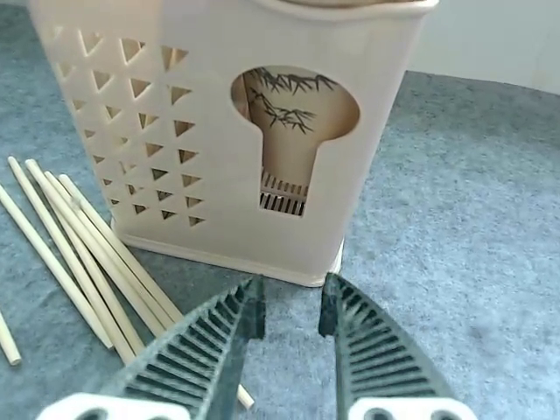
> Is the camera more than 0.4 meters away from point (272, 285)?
no
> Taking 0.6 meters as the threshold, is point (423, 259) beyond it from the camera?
no
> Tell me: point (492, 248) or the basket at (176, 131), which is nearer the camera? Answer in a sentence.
The basket at (176, 131) is closer to the camera.
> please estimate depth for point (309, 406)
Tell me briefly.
About 0.188 meters from the camera.
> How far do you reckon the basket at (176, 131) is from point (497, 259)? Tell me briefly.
approx 0.216 meters
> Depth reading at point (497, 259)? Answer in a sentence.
Its depth is about 0.261 meters.
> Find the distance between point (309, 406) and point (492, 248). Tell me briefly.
Approximately 0.164 meters.
